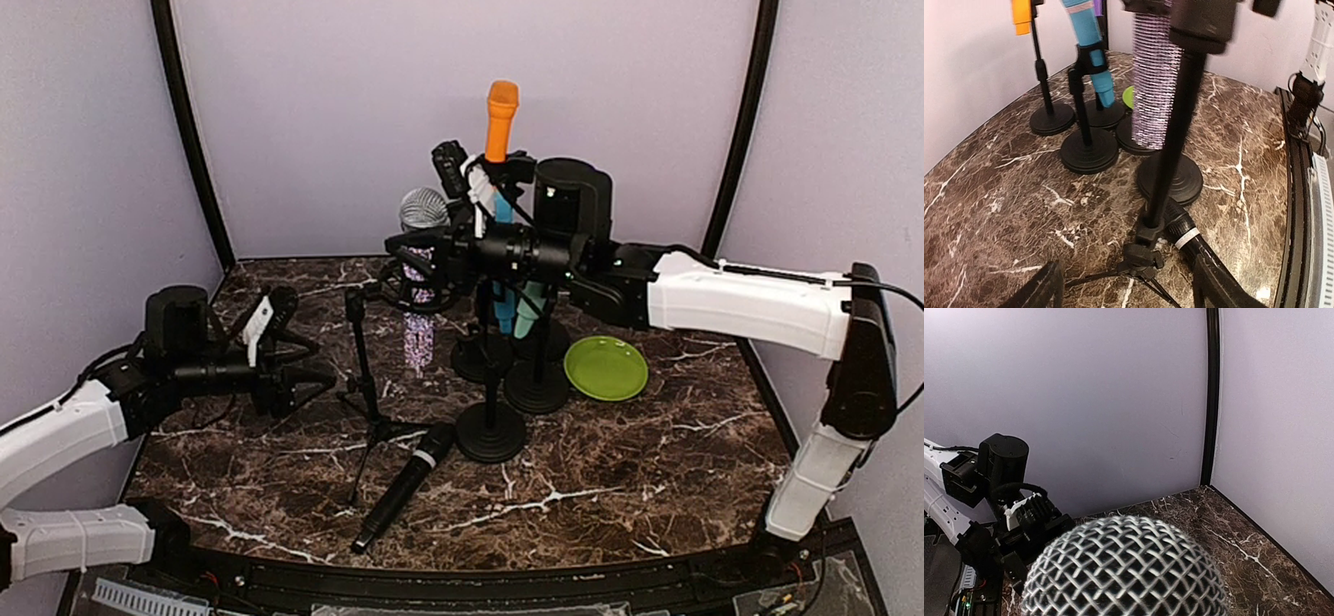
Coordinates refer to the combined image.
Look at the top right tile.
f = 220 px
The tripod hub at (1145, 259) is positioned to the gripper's right.
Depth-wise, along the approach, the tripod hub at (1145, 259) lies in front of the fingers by 32 mm.
